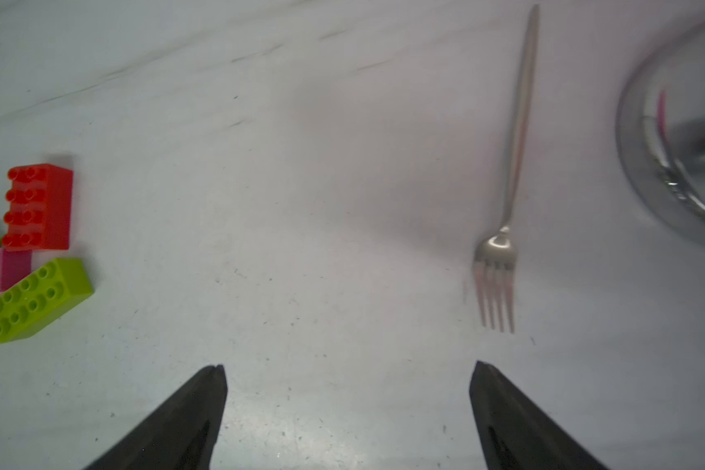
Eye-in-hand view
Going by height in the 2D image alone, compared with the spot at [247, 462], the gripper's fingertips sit higher.
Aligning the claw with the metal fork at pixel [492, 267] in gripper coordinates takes 10.1 centimetres right and 2.4 centimetres down.
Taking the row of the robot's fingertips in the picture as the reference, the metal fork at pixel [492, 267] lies above it.
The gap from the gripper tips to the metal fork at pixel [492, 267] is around 14.3 centimetres.
